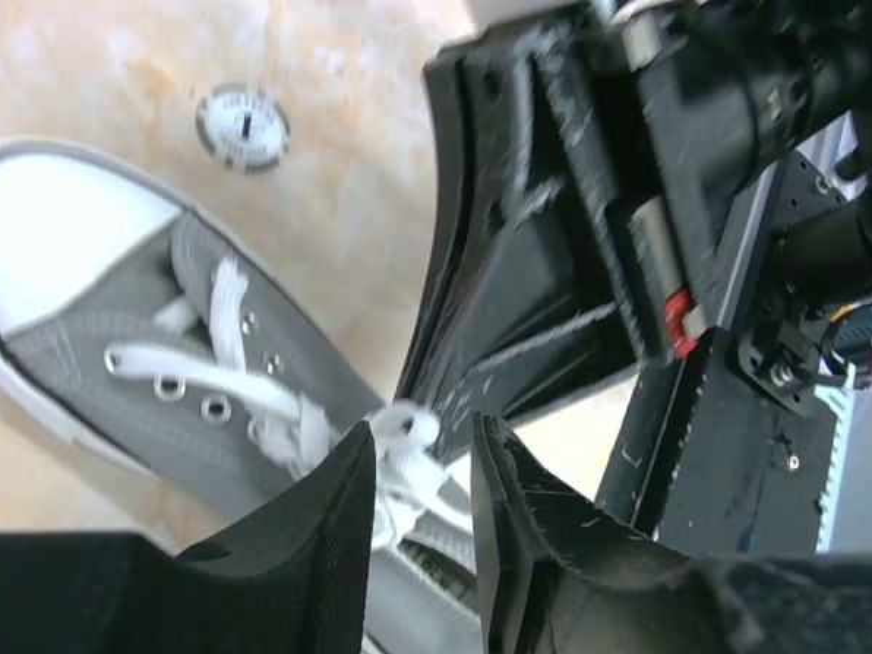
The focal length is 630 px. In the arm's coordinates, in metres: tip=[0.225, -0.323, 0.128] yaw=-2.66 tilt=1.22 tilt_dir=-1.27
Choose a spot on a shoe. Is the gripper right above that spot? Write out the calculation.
Shoe: at (133, 328)
Spot straight below the gripper: (300, 480)
Gap right in the picture ~ -0.067 m
Gap up in the picture ~ 0.038 m
Picture right, in the arm's axes = (cos(yaw), sin(yaw)) = (cos(-2.66), sin(-2.66)) = (-0.886, -0.463)
Picture up, in the arm's axes = (-sin(yaw), cos(yaw)) = (0.463, -0.886)
Move = gap right * picture right + gap up * picture up = -0.067 * (-0.886, -0.463) + 0.038 * (0.463, -0.886) = (0.077, -0.003) m
Target = tip + move = (0.225, -0.323) + (0.077, -0.003) = (0.302, -0.326) m
Length of the move = sqrt(0.077**2 + (-0.003)**2) = 0.077 m
Lined up (within 0.02 m)? 0.077 >= 0.02, so no
